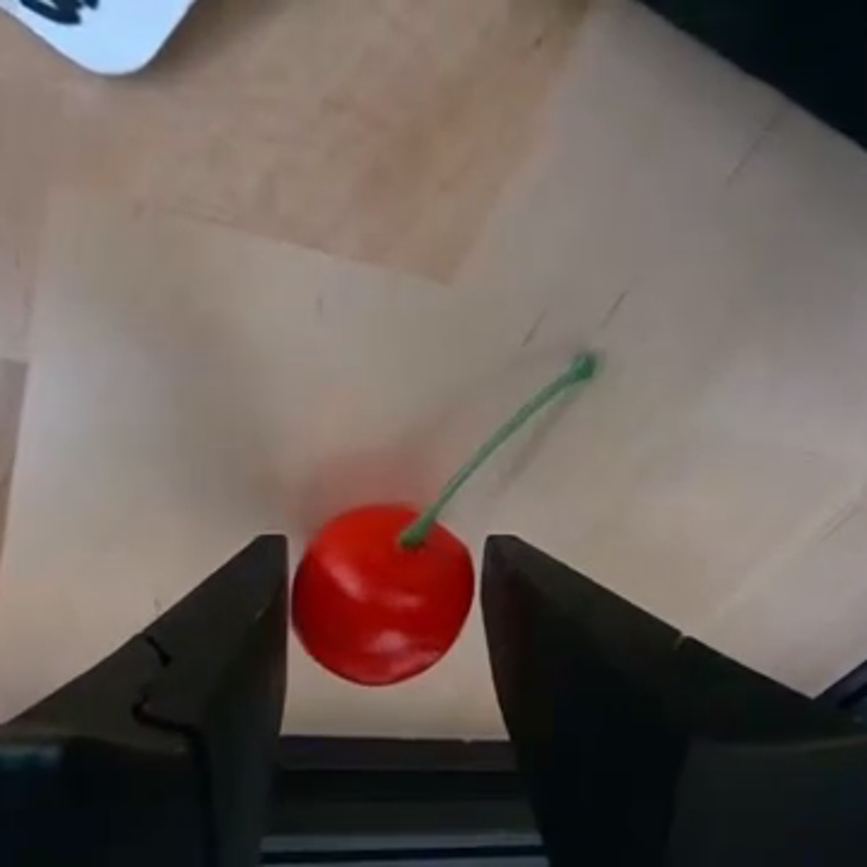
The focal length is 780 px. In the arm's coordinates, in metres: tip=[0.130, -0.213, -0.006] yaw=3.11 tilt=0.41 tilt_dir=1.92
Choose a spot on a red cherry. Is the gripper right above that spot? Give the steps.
Red cherry: at (384, 593)
Spot straight below the gripper: (399, 575)
Error right in the image: about -0.004 m
Error up in the image: about 0.007 m (as if seen from straight overhead; perspective puts the point's pixel below the landing spot)
Image right, in the arm's axes = (cos(yaw), sin(yaw)) = (cos(3.11), sin(3.11)) = (-1.000, 0.032)
Image up, in the arm's axes = (-sin(yaw), cos(yaw)) = (-0.032, -1.000)
Move = error right * image right + error up * image up = -0.004 * (-1.000, 0.032) + 0.007 * (-0.032, -1.000) = (0.004, -0.007) m
Target = tip + move = (0.130, -0.213) + (0.004, -0.007) = (0.134, -0.220) m
Distance to move = sqrt(0.004^2 + (-0.007)^2) = 0.008 m
Lined up (within 0.02 m)? 0.008 < 0.02, so yes
